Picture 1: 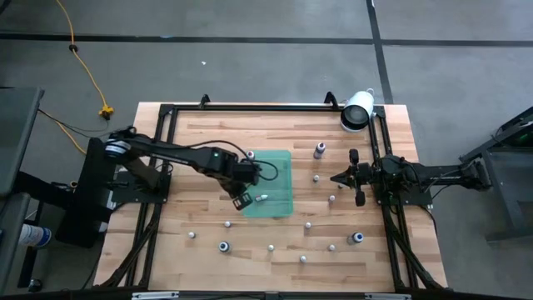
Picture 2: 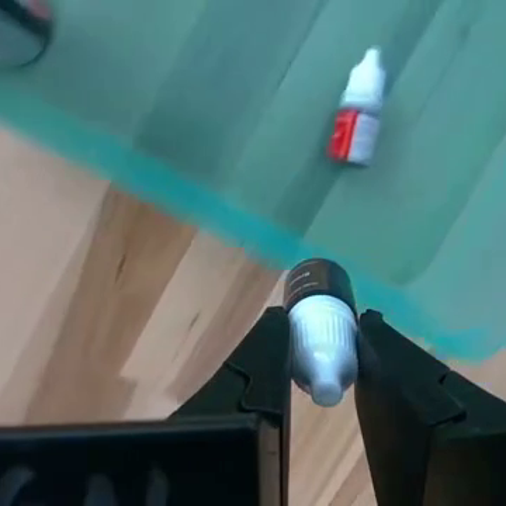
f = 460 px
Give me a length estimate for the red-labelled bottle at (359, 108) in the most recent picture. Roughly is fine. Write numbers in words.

two inches

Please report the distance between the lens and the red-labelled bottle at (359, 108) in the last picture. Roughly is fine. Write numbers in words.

seven inches

